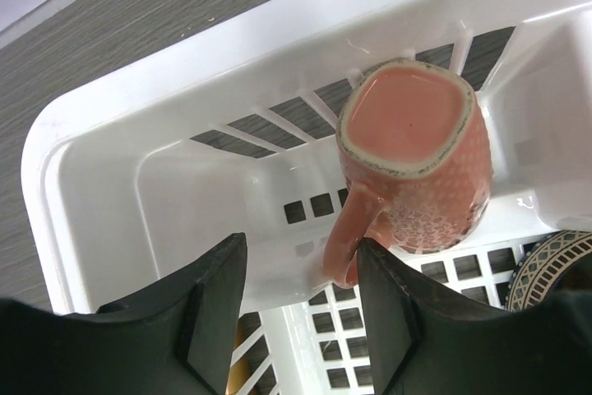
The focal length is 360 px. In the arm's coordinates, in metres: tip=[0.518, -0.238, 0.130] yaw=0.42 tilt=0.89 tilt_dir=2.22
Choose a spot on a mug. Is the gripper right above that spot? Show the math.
Mug: pixel (411, 133)
Where the gripper would land: (337, 224)
Error right in the image: about 0.045 m
Error up in the image: about 0.040 m
Image right, in the arm's axes = (cos(yaw), sin(yaw)) = (cos(0.42), sin(0.42)) = (0.913, 0.408)
Image up, in the arm's axes = (-sin(yaw), cos(yaw)) = (-0.408, 0.913)
Move = error right * image right + error up * image up = 0.045 * (0.913, 0.408) + 0.040 * (-0.408, 0.913) = (0.025, 0.055) m
Goal = tip + move = (0.518, -0.238) + (0.025, 0.055) = (0.543, -0.183) m
Distance to move = sqrt(0.025^2 + 0.055^2) = 0.060 m
Lined up (within 0.02 m)? 0.060 >= 0.02, so no
